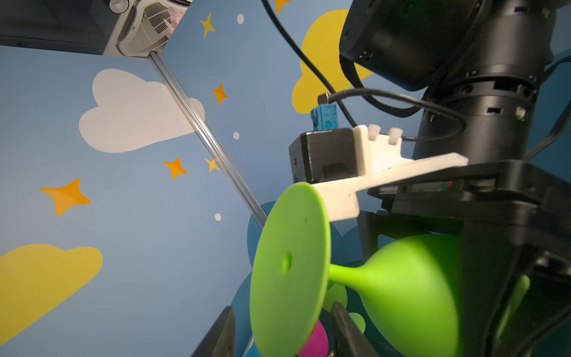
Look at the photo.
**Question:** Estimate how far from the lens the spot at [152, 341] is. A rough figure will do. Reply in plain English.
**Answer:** Along the camera's viewing axis, the spot at [152, 341] is 43 centimetres out.

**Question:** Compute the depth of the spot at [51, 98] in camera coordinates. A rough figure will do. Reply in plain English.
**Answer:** The scene depth at the spot at [51, 98] is 43 centimetres.

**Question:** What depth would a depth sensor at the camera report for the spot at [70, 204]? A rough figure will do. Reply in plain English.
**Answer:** The scene depth at the spot at [70, 204] is 40 centimetres.

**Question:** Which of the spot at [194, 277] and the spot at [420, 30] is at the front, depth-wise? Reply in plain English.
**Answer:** Checking the spot at [194, 277] against the spot at [420, 30], the one with less depth is the spot at [420, 30].

